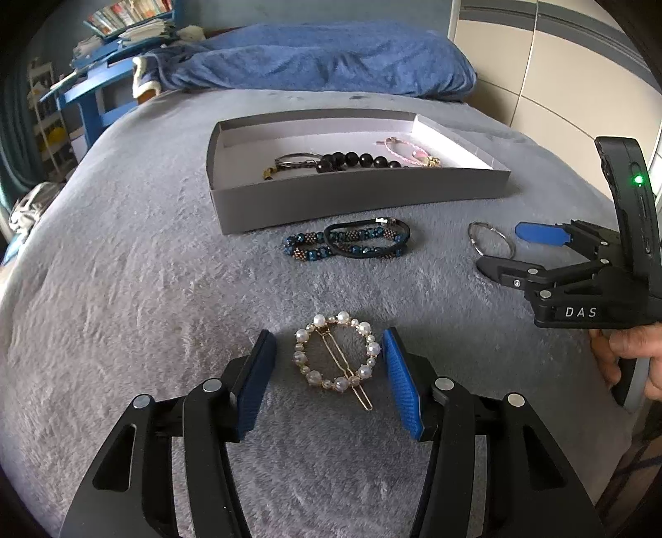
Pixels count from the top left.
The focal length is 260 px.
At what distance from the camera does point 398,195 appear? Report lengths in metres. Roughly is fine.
The camera is 0.19 metres from point 398,195.

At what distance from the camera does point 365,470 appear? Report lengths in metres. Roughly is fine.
The camera is 0.08 metres from point 365,470.

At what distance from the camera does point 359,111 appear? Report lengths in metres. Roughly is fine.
The camera is 0.30 metres from point 359,111.

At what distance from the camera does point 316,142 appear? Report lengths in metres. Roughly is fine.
The camera is 0.28 metres from point 316,142.

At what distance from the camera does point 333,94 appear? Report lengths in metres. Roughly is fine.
The camera is 0.55 metres from point 333,94.

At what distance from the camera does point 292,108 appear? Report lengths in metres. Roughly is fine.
The camera is 0.43 metres from point 292,108.

